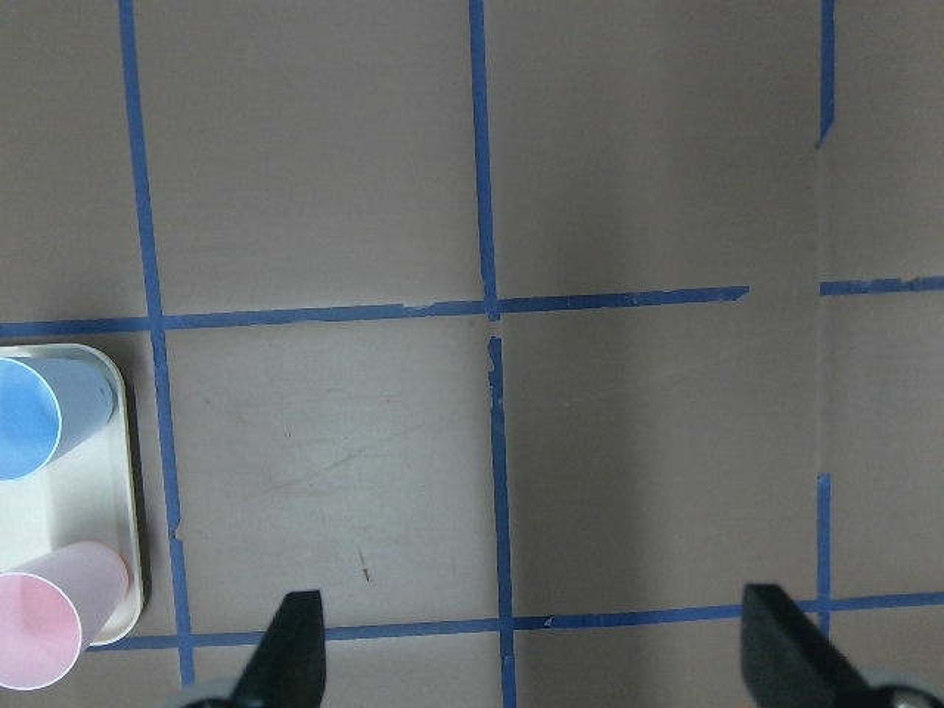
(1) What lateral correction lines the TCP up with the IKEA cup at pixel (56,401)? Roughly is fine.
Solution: Left: 264mm
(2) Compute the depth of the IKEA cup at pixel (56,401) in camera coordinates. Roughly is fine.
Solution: Around 408mm
